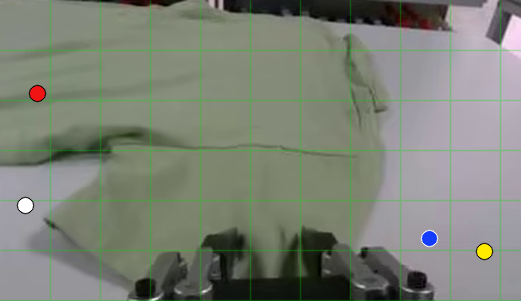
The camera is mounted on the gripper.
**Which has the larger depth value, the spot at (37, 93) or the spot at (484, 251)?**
the spot at (37, 93)

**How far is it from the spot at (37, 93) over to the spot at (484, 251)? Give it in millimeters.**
371 millimetres

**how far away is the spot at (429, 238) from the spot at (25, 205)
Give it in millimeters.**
261 millimetres

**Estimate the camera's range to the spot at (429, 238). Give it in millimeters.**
270 millimetres

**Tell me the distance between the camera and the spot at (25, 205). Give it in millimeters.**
261 millimetres

